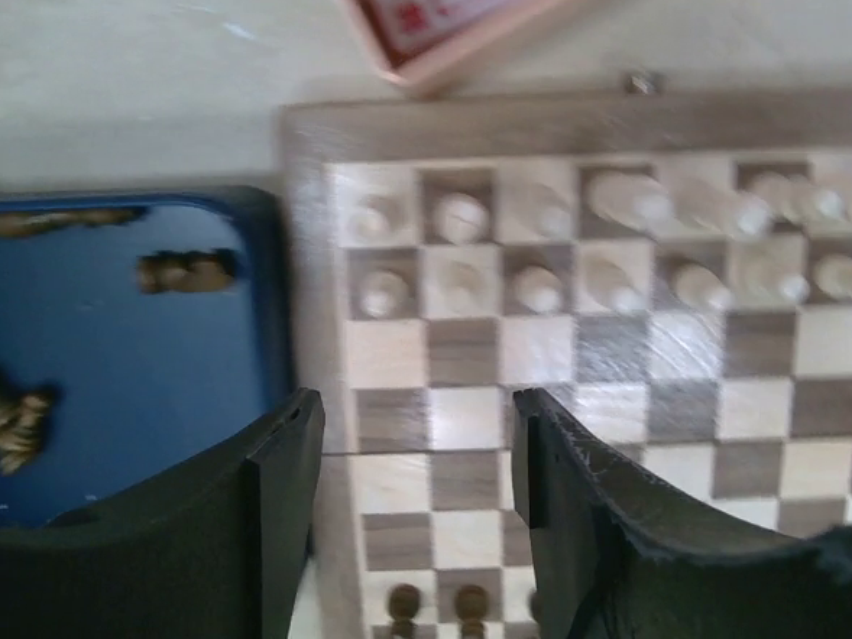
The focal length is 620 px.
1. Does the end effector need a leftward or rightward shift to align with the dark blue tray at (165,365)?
left
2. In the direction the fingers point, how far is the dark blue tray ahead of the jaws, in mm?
86
